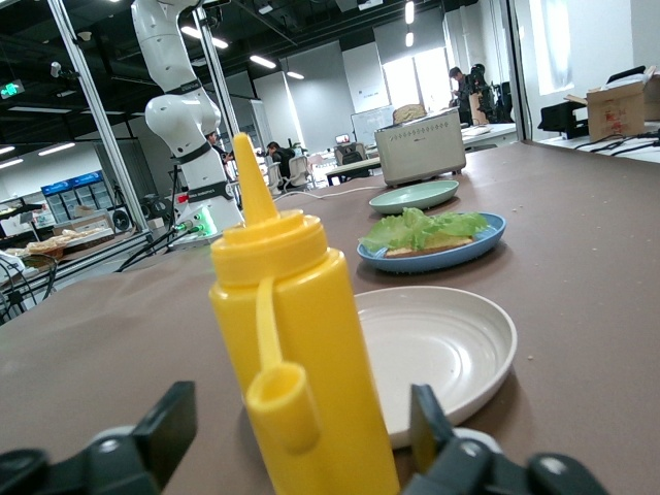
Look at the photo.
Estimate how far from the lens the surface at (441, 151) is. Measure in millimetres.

1197 millimetres

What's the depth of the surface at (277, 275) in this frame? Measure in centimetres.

11.2 centimetres

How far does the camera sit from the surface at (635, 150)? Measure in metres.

0.900 metres

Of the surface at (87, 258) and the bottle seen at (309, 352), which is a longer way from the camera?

the surface at (87, 258)

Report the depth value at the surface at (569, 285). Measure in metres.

0.359 metres

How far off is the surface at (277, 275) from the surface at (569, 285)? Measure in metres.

0.339 metres

